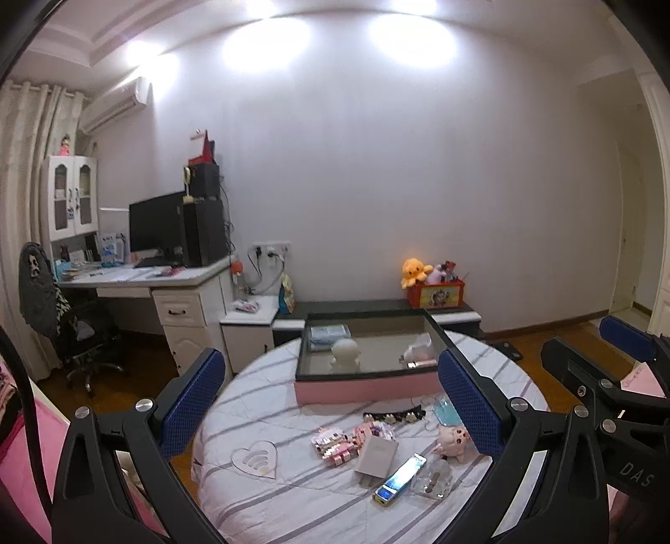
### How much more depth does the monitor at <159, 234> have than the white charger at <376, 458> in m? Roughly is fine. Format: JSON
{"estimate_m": 1.2}

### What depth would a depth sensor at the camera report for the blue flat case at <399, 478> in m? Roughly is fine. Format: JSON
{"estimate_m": 0.2}

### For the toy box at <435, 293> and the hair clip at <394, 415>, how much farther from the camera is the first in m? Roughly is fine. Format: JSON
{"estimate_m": 1.1}

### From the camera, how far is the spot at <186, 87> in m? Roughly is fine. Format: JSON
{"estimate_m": 1.3}

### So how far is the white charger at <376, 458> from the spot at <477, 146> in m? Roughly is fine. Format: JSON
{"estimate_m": 1.8}

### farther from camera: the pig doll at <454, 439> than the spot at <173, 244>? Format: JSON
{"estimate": false}

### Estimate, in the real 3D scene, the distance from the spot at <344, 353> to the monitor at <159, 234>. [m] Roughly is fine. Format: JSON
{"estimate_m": 1.6}

